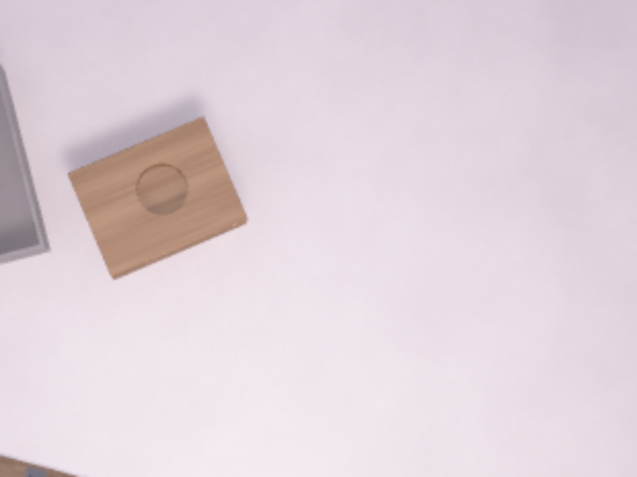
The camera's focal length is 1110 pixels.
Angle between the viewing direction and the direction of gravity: 8°
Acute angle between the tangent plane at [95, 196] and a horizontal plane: 0°
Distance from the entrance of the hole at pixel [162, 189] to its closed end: 0.4 inches
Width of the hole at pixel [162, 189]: 1.2 inches
